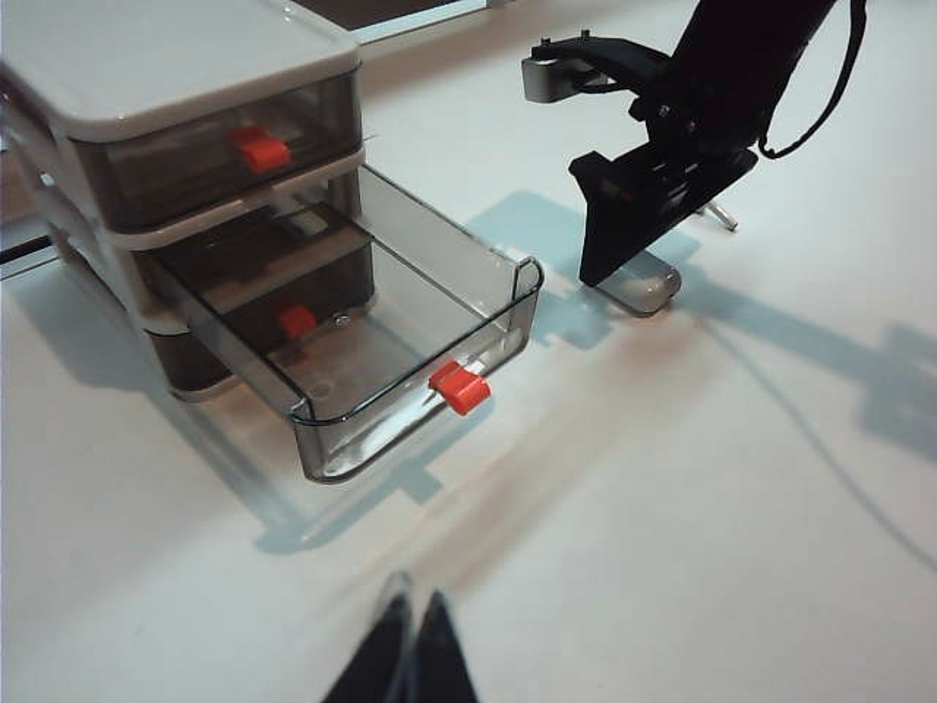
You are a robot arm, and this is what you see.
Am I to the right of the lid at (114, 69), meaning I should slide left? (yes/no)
yes
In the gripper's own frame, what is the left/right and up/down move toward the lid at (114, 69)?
0.141 m to the left / 0.049 m up
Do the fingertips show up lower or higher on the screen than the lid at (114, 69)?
lower
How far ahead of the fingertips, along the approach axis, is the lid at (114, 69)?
around 0.226 m
